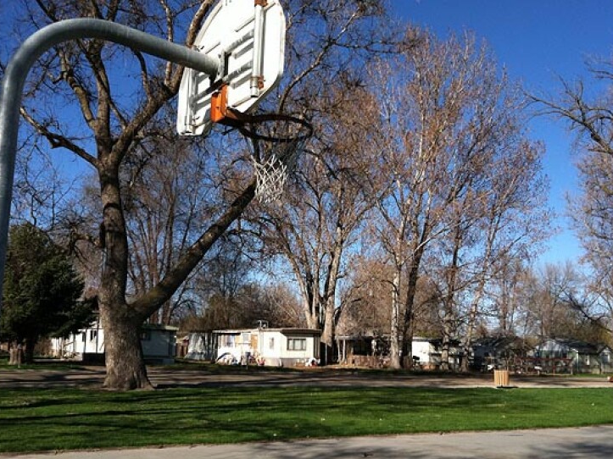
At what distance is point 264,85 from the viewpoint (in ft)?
16.0

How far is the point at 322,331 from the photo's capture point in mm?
49953

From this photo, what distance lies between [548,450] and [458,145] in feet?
101

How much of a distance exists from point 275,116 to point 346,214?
120ft

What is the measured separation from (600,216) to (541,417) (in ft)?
52.6

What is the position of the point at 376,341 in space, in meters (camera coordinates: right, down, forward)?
(6.30, 10.17, 62.32)

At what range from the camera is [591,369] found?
233ft

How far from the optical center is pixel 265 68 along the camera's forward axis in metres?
4.89

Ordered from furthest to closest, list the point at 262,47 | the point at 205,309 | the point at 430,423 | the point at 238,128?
the point at 205,309 → the point at 430,423 → the point at 238,128 → the point at 262,47

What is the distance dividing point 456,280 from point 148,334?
20007 millimetres

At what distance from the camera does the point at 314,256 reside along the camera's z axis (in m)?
45.9

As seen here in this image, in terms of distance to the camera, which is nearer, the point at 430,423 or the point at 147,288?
the point at 430,423

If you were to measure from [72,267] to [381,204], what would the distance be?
59.9 ft

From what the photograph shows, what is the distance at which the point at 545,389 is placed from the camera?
94.1ft

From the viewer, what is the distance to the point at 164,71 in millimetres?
21096

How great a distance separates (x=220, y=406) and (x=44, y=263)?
893 inches

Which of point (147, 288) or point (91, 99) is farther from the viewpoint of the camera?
point (147, 288)

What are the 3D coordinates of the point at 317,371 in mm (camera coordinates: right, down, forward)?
(625, 8051, 38978)

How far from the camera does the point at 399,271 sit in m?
40.5

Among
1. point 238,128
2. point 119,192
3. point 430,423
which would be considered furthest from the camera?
point 119,192

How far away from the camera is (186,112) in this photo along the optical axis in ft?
19.6

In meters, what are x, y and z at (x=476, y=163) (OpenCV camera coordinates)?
(10.22, -4.01, 41.55)

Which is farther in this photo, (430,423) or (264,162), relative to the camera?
(430,423)
